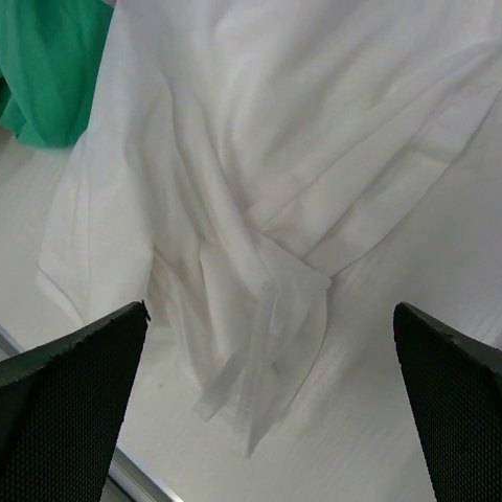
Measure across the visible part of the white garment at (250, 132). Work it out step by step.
Actual size ≈ 16.5 cm
Edges: (108, 36), (391, 228)
Size in the image = √((391 - 108)² + (228 - 36)²) = 342 px
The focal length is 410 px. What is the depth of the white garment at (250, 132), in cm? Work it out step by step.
Depth = focal length × actual size / size in the image = 410 × 16.5 / 342 = 19.8 cm
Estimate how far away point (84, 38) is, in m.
0.220
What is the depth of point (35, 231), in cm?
27.1
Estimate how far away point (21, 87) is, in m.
0.223
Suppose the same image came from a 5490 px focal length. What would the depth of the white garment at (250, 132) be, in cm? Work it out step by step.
Depth = focal length × actual size / size in the image = 5490 × 16.5 / 342 = 264.9 cm
